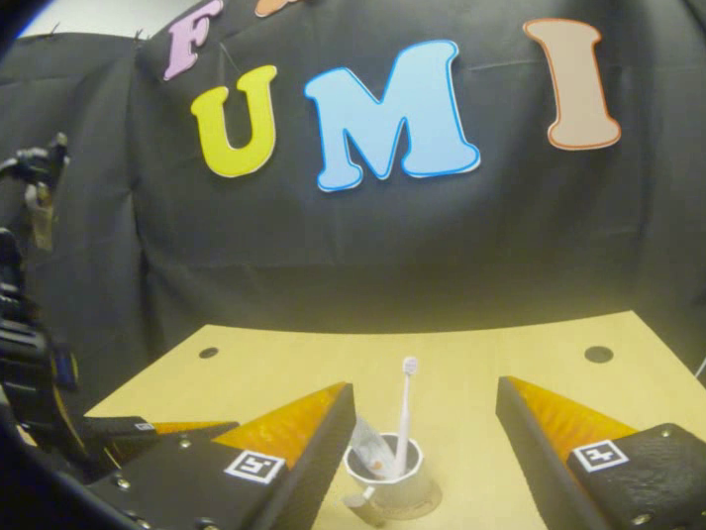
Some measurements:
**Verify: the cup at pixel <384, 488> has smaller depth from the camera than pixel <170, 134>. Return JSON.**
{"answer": true}

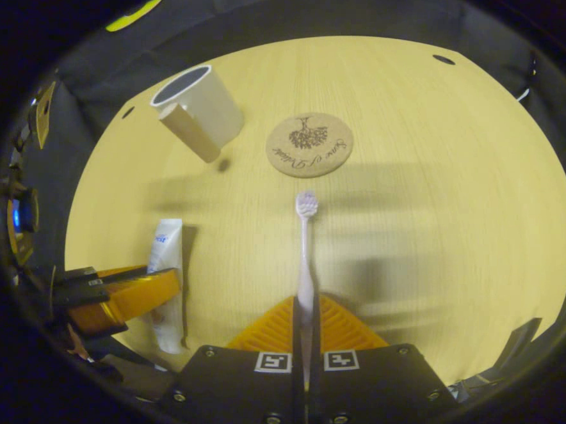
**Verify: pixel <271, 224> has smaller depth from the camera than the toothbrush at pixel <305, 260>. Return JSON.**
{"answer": false}

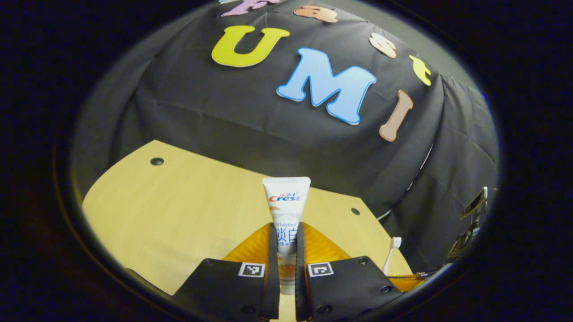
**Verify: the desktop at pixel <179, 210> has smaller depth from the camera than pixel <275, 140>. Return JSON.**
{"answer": true}

